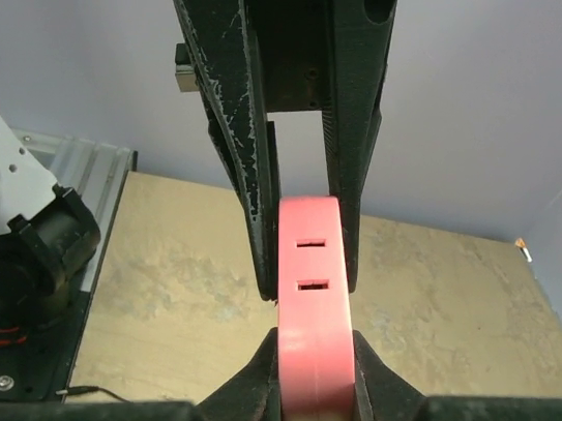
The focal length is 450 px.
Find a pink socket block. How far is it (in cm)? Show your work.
Position in the image: (317, 362)
Edge pixels: (278, 327), (349, 325)
Apparent span = sqrt((349 - 278)^2 + (327 - 325)^2) = 71 px
Physical span ≈ 1.6 cm
Distance from the camera = focal length * physical span / apparent span = 450 * 1.6 / 71 = 10.1 cm
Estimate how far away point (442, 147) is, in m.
0.730
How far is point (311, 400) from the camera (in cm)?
9.9
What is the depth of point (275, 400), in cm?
8.6
